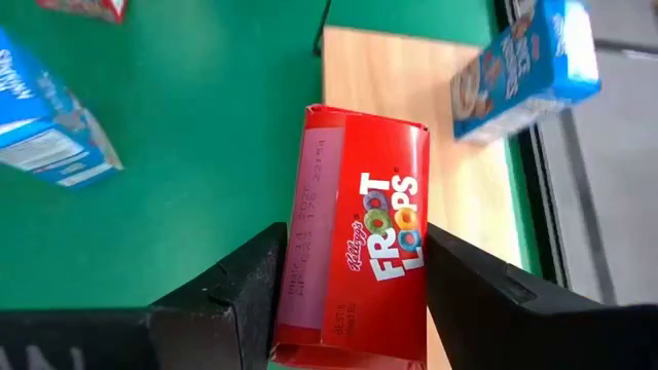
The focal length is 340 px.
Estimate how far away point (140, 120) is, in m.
0.323
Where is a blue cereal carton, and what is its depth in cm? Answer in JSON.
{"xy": [531, 76], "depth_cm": 25.5}
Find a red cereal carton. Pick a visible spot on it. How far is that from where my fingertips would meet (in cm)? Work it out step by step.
Where the fingertips would meet: at (359, 240), depth ~ 10.9 cm
Red cereal carton: at (351, 319), depth ~ 8.0 cm
Ahead = object depth - fingertip depth = 8.0 - 10.9 = -2.9 cm
Right of the fingertips ~ -0.5 cm
Down from the fingertips ~ 1.4 cm
Distance = sqrt(ahead**2 + right**2 + down**2) = sqrt((-2.9)**2 + (-0.5)**2 + 1.4**2) = 3.3 cm
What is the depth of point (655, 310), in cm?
3.7
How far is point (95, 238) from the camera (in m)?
0.292
